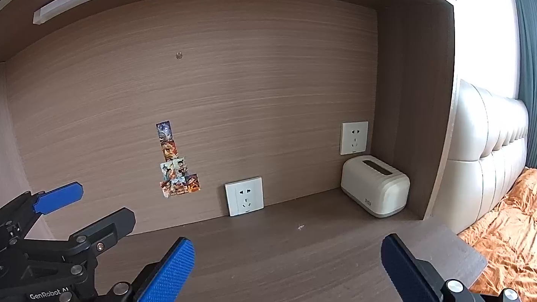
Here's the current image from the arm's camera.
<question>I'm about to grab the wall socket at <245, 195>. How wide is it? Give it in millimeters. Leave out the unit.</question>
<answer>82</answer>
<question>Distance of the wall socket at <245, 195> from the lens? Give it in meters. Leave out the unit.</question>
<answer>0.522</answer>
